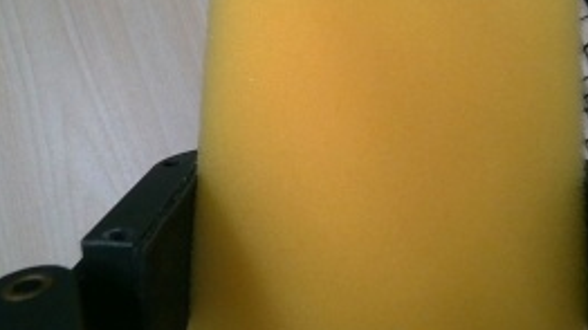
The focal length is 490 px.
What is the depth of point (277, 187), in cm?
8.2
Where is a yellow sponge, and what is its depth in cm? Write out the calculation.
Location: (387, 299)
Opposite edges: (198, 168), (580, 168)
Apparent span = 580 - 198 = 382 px
Actual span ~ 6.6 cm
Depth = focal length * actual span / apparent span = 490 * 6.6 / 382 = 8.5 cm
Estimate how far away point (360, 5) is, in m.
0.085
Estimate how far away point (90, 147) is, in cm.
21.5
